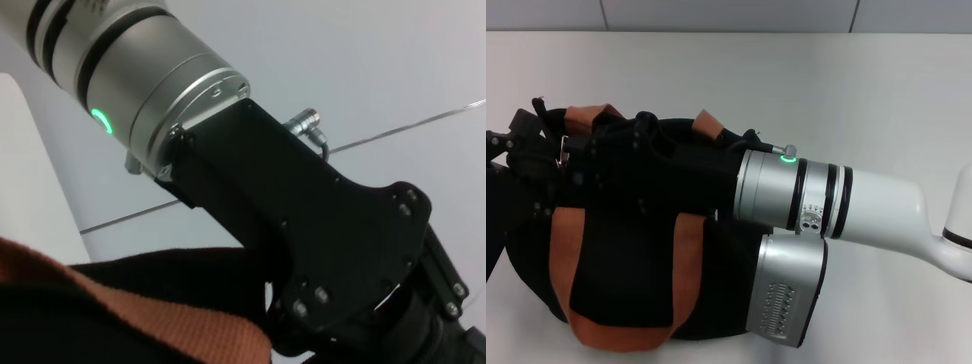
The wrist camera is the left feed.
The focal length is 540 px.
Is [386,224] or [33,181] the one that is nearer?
[386,224]

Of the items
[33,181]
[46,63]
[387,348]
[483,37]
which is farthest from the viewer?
[483,37]

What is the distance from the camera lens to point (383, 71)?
63.4 centimetres

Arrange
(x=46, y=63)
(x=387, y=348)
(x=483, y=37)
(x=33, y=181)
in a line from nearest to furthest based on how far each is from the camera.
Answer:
(x=387, y=348) < (x=46, y=63) < (x=33, y=181) < (x=483, y=37)

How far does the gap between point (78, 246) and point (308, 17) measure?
0.365 m

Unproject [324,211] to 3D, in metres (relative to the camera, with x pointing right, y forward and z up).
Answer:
(0.028, 0.188, -0.010)

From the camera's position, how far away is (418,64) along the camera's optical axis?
2.080 ft

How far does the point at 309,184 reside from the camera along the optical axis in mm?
193

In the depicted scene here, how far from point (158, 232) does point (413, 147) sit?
1.042ft

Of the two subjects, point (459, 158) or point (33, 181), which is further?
point (459, 158)

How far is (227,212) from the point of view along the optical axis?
0.200 meters

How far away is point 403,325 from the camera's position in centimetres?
17.9

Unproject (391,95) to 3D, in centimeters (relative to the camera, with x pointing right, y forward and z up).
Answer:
(17.2, 63.7, 10.0)

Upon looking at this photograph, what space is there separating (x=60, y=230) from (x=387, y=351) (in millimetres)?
444

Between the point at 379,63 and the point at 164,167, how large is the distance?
48.4 cm

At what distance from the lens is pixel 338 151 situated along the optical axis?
64.1cm

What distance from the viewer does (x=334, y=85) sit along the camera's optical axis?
0.634 meters

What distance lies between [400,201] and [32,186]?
1.369 ft

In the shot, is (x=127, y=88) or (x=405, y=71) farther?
(x=405, y=71)

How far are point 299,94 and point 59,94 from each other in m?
0.276

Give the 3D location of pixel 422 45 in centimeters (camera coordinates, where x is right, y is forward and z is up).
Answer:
(20.6, 63.2, 15.7)

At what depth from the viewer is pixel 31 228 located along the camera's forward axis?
48.4 centimetres

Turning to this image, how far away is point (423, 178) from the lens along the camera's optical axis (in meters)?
0.647
